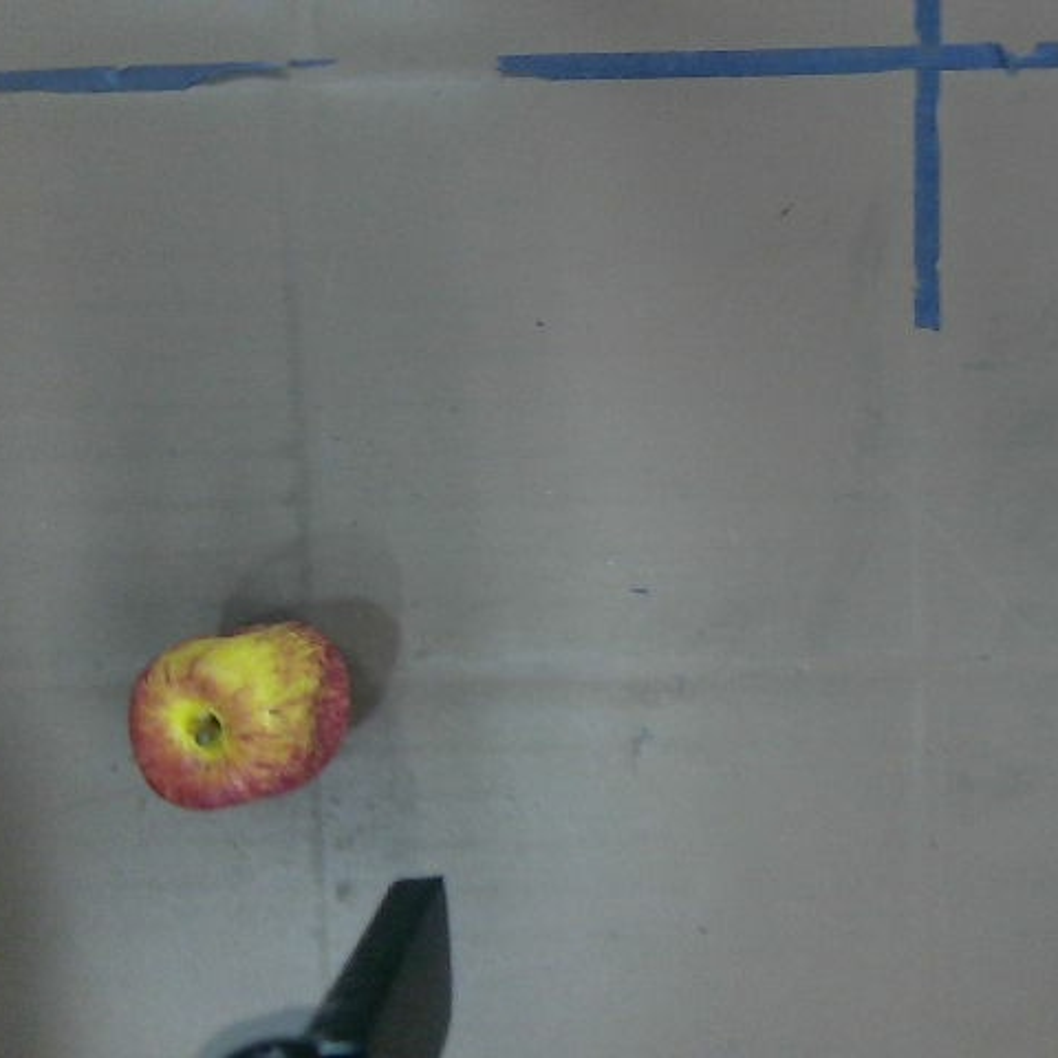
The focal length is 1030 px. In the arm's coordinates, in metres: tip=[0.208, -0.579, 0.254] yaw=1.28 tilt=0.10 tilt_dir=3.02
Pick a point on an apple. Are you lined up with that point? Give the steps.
Apple: at (241, 715)
Where the gripper would land: (723, 664)
Offset right in the image ≈ -0.166 m
Offset up in the image ≈ -0.005 m
Image right, in the arm's axes = (cos(yaw), sin(yaw)) = (cos(1.28), sin(1.28)) = (0.287, 0.958)
Image up, in the arm's axes = (-sin(yaw), cos(yaw)) = (-0.958, 0.287)
Move = offset right × image right + offset up × image up = -0.166 × (0.287, 0.958) + (-0.005) × (-0.958, 0.287) = (-0.043, -0.160) m
New position = tip + move = (0.208, -0.579) + (-0.043, -0.160) = (0.165, -0.739) m
Distance to move = √((-0.043)² + (-0.160)²) = 0.166 m
Lined up (within 0.02 m)? 0.166 ≥ 0.02, so no
